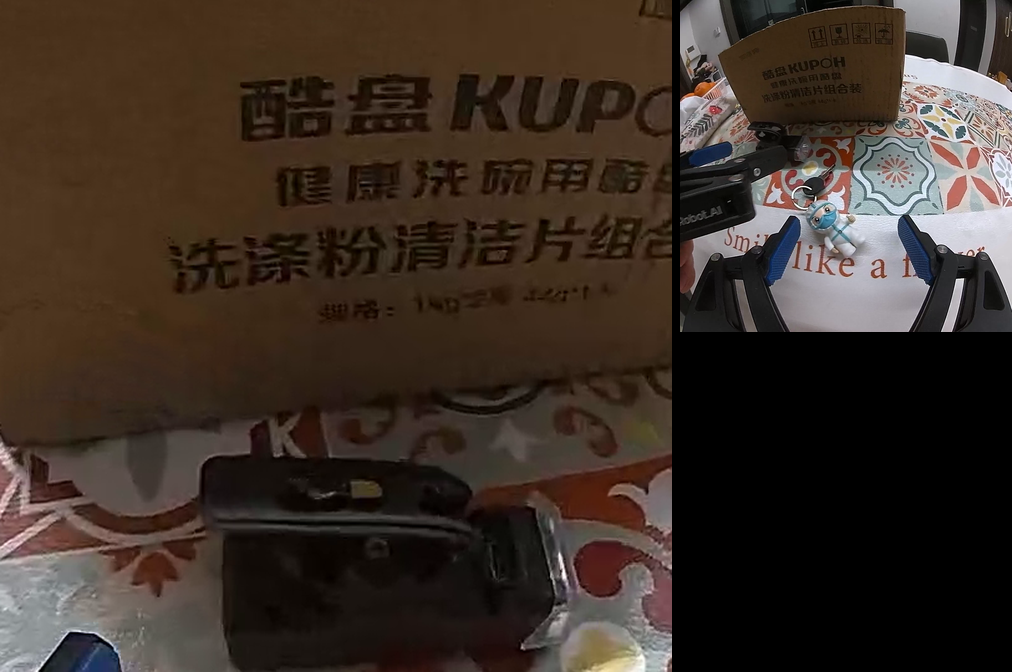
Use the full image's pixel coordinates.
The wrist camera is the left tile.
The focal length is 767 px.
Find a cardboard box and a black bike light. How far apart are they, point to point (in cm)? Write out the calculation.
Cardboard box: pixel (405, 81), depth ≈ 12.3 cm
Black bike light: pixel (369, 566), depth ≈ 13.5 cm
Offset across the image ≈ 8.5 cm
Depth offset = 13.5 - 12.3 = 1.2 cm
Straight-line distance = sqrt(offset across the image^2 + depth offset^2) = sqrt(8.5^2 + 1.2^2) = 8.6 cm
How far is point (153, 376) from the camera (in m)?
0.167
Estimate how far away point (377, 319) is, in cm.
17.1
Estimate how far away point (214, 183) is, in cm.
13.1
